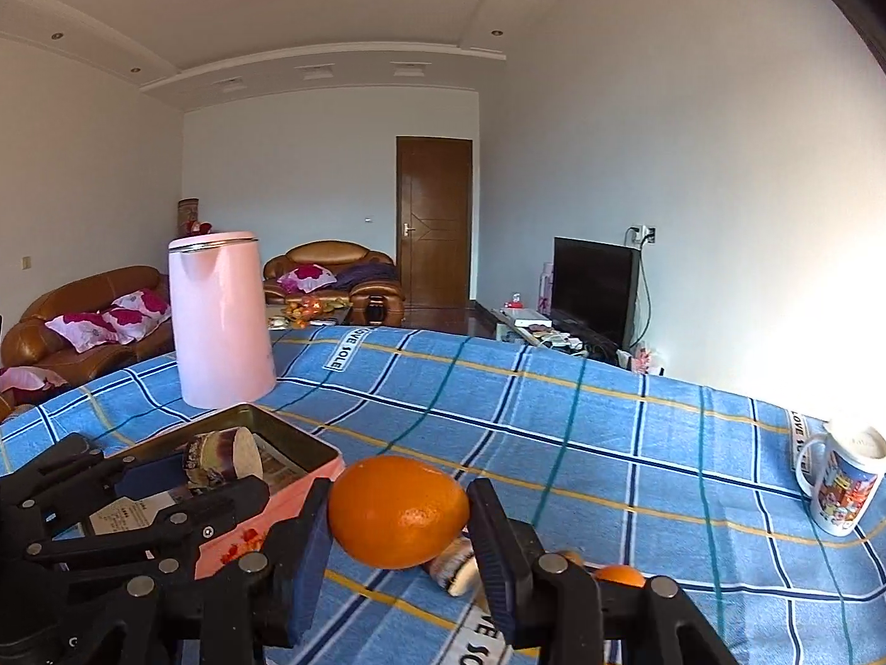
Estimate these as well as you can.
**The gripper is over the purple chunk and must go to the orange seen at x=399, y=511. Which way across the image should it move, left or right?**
Right.

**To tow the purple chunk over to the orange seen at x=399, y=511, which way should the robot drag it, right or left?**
Right.

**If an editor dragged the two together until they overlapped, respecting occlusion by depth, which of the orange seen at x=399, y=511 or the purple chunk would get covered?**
The purple chunk.

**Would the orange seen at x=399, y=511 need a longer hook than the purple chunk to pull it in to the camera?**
No.

